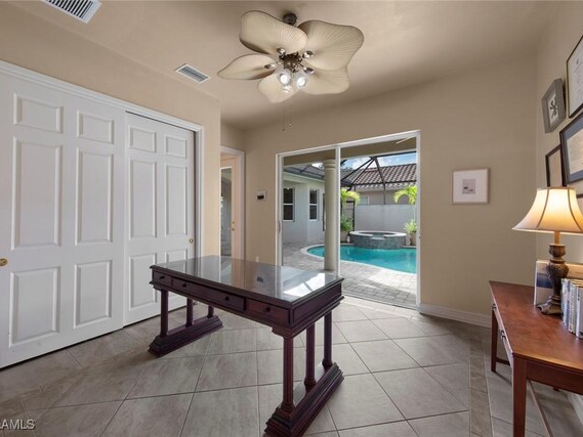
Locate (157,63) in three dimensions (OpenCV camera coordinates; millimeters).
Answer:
(-1418, -1637, 2723)

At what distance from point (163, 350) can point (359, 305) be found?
2.31 meters

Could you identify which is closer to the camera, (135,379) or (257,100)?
(135,379)

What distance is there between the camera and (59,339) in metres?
2.25

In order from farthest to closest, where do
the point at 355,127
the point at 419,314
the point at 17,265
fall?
1. the point at 355,127
2. the point at 419,314
3. the point at 17,265

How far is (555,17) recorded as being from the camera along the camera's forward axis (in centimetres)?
198

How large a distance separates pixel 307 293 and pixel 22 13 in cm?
302

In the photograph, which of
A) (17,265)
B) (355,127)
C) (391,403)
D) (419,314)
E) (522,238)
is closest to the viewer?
(391,403)

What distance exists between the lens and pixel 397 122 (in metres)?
3.25

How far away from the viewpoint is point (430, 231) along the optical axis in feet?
10.0

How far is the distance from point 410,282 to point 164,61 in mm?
4683

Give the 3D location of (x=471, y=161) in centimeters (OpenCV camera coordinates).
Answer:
(196, -62, 279)

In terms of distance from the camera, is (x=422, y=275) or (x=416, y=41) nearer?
(x=416, y=41)

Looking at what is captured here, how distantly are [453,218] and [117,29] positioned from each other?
3781 millimetres

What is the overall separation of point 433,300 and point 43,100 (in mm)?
4292

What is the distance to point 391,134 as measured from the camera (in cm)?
330

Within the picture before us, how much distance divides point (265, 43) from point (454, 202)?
8.29 feet

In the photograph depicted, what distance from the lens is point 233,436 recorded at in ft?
4.61

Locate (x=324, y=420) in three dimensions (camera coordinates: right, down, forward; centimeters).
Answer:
(19, 119, 152)

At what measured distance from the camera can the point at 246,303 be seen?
1.53 meters

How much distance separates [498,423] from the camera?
1.49 meters

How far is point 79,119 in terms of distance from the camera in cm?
232
